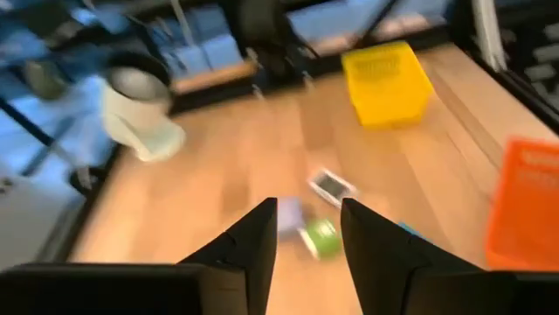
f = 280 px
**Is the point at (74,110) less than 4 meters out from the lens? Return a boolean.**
True

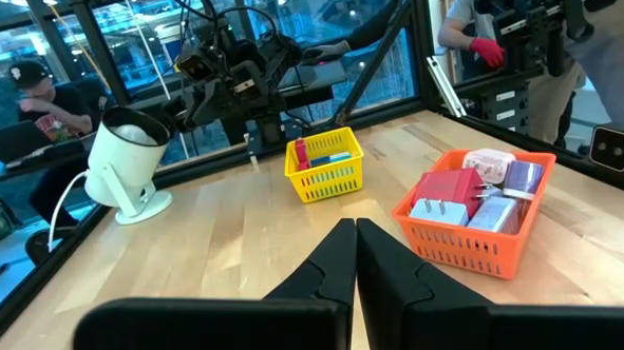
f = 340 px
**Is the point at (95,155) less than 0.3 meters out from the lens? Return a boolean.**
False

